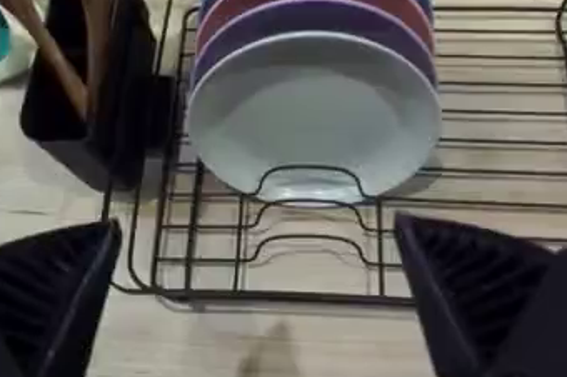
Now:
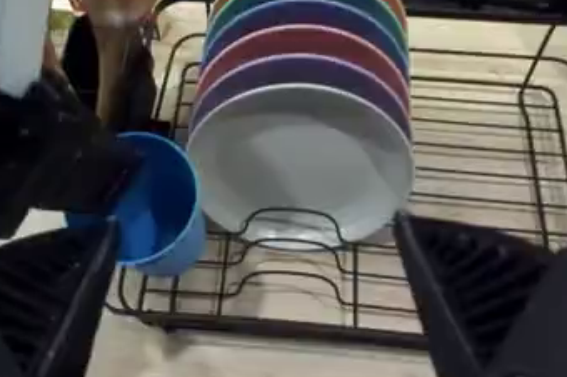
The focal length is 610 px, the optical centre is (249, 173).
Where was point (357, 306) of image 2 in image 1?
[383, 265]
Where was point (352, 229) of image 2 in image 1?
[374, 183]
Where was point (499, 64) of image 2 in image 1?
out of view
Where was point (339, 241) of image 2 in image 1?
[361, 196]
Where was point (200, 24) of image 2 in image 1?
out of view
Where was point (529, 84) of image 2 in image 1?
out of view
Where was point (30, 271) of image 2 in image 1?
on the gripper
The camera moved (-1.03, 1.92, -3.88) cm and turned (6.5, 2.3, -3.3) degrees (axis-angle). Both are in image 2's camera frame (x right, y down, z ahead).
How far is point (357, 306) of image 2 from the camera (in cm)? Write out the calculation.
Same point in image 1: (383, 265)
Lens distortion: small
Without the rotation = (383, 265) rotated by (-6.5, -2.3, 3.3) degrees = (353, 343)
Parallax in y = 343 − 306 = 37 px
Pixels from centre = 343 − 173 = 170 px
Depth = (focal length × move down − pixels from centre × move ahead) / parallax = (610 × 1.92 − 170 × (-3.88)) / 37 = (1171.2 − (-659.6)) / 37 = 1830.8 / 37 = 49.5 cm
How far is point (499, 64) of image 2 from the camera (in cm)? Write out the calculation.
Same point in image 1: out of view, so can't triangulate
Depth ≈ 63.7 cm
